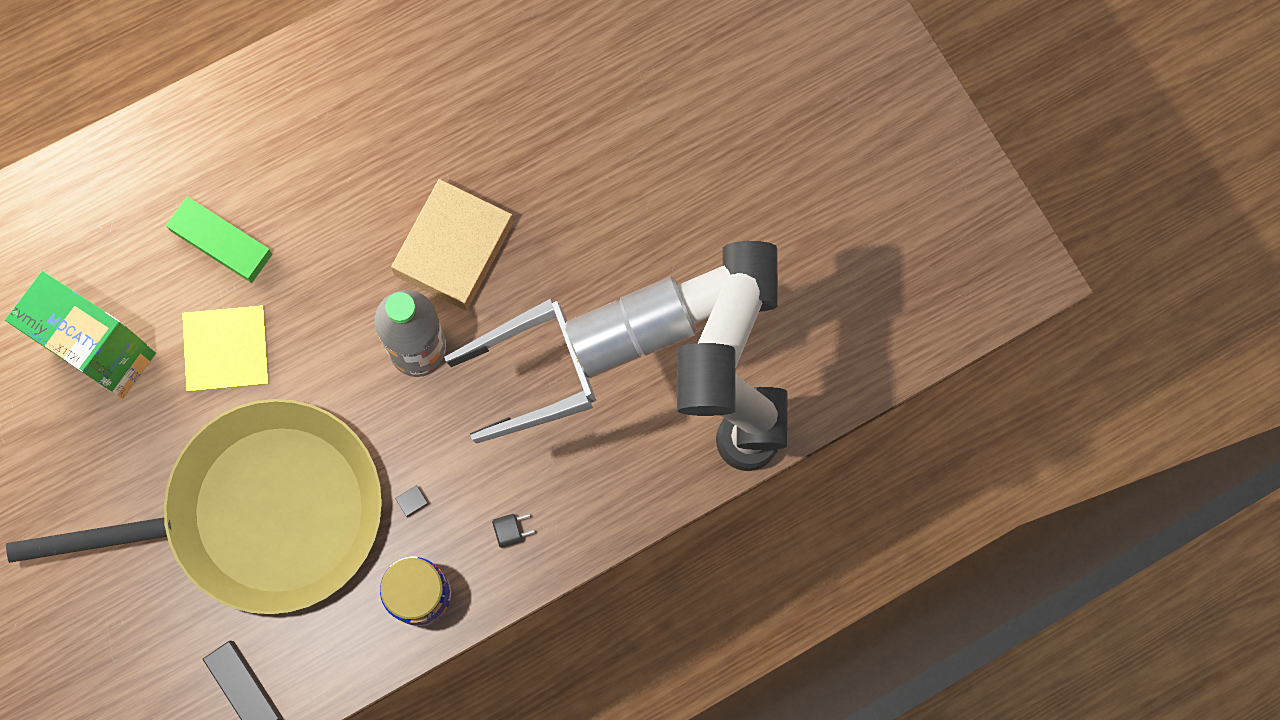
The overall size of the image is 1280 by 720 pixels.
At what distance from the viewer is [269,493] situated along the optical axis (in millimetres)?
1866

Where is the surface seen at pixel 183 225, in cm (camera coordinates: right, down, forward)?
(-53.0, -15.6, 190.4)

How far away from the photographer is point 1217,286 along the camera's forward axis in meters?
2.827

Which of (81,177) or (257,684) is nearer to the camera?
(257,684)

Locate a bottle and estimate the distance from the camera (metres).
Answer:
(411,333), 1.741 metres

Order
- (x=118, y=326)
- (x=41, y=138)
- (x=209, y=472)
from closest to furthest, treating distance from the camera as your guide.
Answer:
(x=118, y=326) → (x=209, y=472) → (x=41, y=138)

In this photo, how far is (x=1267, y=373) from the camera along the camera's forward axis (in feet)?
9.183

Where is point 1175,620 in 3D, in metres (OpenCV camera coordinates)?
(0.884, 0.430, 2.706)

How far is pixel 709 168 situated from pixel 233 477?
66.5 centimetres

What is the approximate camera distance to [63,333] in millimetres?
1733

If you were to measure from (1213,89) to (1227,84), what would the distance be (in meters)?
0.028

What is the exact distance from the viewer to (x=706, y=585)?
8.805ft

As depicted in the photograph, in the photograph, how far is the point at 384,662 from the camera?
183.8 cm

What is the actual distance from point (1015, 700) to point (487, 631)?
3.805ft

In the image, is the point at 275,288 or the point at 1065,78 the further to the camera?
the point at 1065,78

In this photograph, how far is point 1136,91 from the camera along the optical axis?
113.90 inches

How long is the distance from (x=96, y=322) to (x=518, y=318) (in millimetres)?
458

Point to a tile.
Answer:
(225, 348)

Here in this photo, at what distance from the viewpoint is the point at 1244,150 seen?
288.0cm
